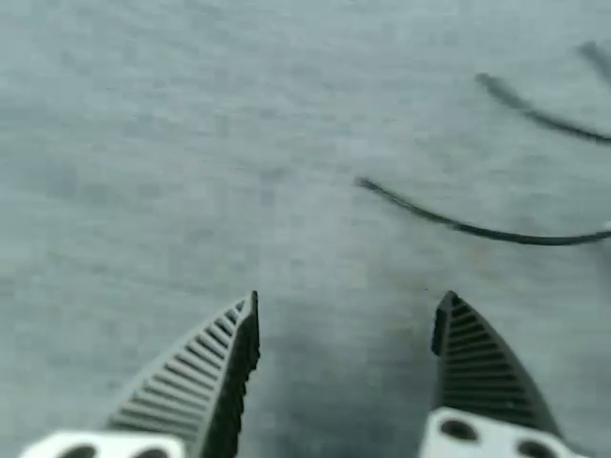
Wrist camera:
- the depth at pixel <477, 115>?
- 25.6 cm
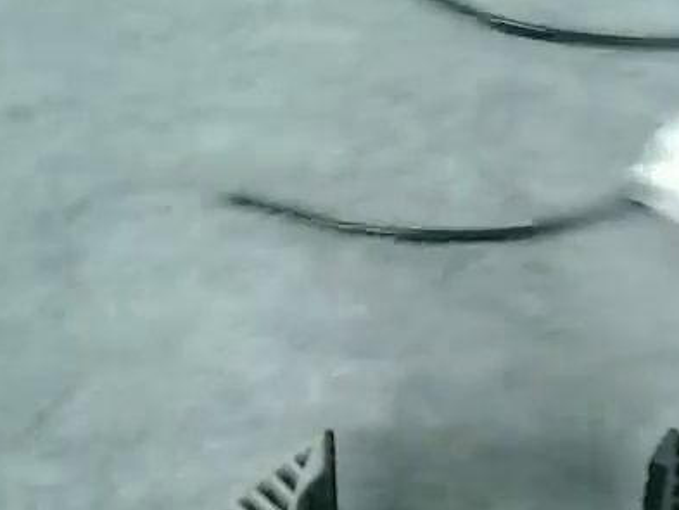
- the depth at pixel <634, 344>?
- 21.3 cm
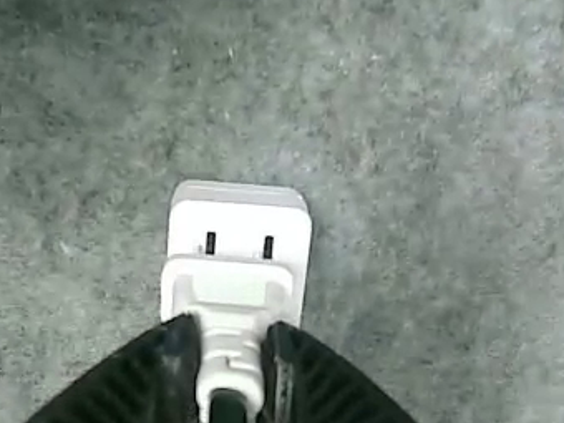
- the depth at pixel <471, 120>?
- 17.2 cm
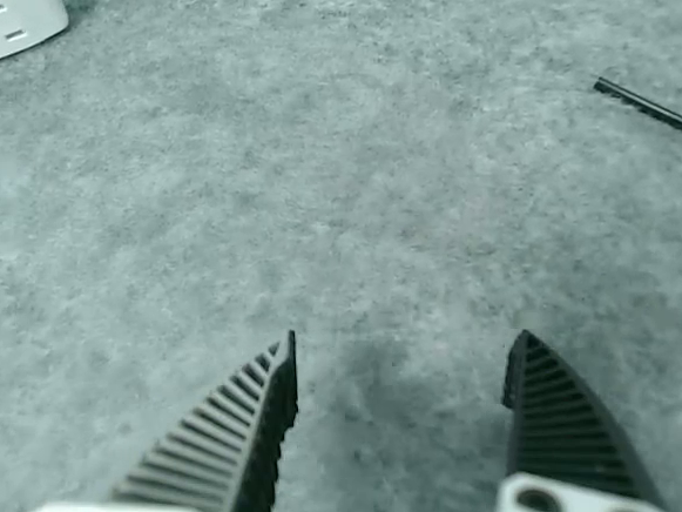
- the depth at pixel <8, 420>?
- 15.4 cm
